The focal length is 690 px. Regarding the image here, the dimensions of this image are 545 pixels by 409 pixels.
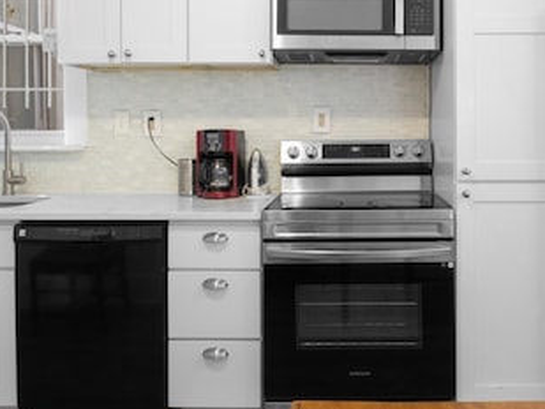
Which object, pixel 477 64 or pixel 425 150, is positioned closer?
pixel 477 64

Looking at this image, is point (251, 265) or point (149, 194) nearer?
point (251, 265)

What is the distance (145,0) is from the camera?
3.08 metres

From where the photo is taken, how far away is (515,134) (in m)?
2.57

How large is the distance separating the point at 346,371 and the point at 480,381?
20.8 inches

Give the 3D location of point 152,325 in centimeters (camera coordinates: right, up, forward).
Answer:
(-46, -47, 282)

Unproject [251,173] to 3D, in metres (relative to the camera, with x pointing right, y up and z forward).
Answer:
(-0.10, 0.15, 3.37)

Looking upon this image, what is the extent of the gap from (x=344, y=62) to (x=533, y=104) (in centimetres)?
96

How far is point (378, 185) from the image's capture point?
3.30 metres

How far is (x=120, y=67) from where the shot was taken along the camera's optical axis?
3.35 metres

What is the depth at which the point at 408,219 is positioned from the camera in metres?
2.63

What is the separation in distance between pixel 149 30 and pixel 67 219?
90 centimetres

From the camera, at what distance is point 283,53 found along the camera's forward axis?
303cm

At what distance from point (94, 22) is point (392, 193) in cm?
157

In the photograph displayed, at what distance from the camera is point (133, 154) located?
138 inches

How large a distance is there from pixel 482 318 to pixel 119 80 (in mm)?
2085

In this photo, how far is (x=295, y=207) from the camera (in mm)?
2844

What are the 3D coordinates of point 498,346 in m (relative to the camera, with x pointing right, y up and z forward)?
(0.88, -0.56, 2.64)

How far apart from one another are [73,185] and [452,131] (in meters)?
1.92

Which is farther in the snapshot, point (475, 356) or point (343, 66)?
point (343, 66)

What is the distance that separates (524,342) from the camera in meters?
2.63
